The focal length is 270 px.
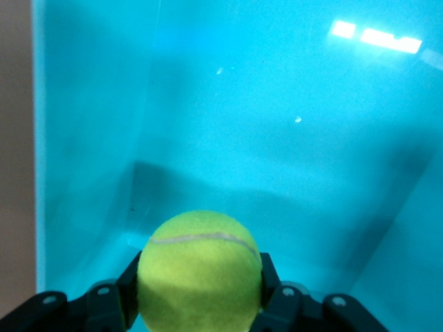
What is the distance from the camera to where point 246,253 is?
0.12 metres

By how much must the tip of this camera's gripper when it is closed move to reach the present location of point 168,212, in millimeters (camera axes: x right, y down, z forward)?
(-37, -20, 67)

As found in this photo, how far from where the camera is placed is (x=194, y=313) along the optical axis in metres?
0.12

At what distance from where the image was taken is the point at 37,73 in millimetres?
97

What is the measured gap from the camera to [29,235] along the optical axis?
0.25 metres

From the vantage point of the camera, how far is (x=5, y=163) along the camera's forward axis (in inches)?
8.60

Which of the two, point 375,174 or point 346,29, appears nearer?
point 346,29

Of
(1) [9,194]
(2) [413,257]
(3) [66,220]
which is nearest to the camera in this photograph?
(3) [66,220]

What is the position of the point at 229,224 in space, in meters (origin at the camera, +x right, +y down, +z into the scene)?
(0.003, 0.029, 0.133)

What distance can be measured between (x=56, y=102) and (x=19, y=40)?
0.12 metres

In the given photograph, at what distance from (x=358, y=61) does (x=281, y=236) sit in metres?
0.15

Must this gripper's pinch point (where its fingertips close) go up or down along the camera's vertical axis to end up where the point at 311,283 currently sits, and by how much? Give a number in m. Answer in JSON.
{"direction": "down", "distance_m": 0.053}

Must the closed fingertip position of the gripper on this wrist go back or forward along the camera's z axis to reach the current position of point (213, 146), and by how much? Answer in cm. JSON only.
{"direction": "forward", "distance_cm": 4.4}

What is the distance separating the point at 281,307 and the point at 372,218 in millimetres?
161

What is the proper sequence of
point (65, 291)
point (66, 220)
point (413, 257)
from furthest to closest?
point (413, 257) > point (65, 291) > point (66, 220)

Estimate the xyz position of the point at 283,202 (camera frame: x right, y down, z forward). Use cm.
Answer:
(5.0, 3.0, 22.4)

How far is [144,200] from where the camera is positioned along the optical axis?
0.23m

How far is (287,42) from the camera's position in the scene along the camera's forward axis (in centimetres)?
17.8

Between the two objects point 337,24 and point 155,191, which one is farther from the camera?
point 155,191

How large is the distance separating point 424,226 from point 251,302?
15.0 cm

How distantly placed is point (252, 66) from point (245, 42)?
16 millimetres

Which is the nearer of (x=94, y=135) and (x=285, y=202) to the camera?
(x=94, y=135)

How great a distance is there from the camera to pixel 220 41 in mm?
179

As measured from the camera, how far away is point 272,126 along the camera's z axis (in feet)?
0.66

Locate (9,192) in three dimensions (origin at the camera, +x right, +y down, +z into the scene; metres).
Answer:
(-0.184, 0.021, 0.229)

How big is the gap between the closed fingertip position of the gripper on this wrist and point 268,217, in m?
0.08

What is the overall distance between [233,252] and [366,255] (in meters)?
0.17
